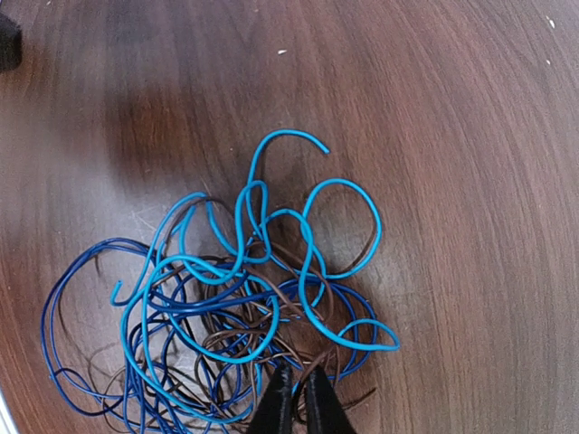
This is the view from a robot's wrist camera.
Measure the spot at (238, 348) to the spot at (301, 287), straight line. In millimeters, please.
50

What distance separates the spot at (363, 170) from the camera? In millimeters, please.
150

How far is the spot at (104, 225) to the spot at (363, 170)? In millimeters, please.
144

